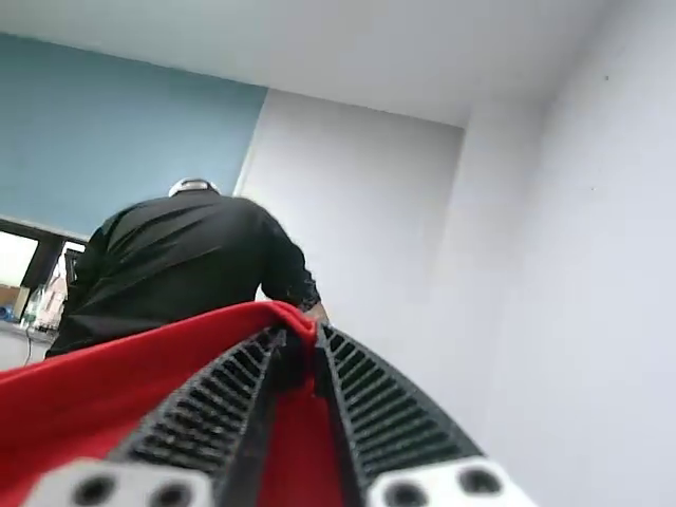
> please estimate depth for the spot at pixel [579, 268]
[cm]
approx. 144.7 cm
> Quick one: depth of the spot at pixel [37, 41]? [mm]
approx. 2866 mm
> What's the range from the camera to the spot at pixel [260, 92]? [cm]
approx. 265.1 cm
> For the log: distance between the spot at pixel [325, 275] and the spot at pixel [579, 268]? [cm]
approx. 111.7 cm
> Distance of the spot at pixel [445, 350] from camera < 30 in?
no
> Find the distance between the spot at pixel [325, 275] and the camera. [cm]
approx. 225.2 cm
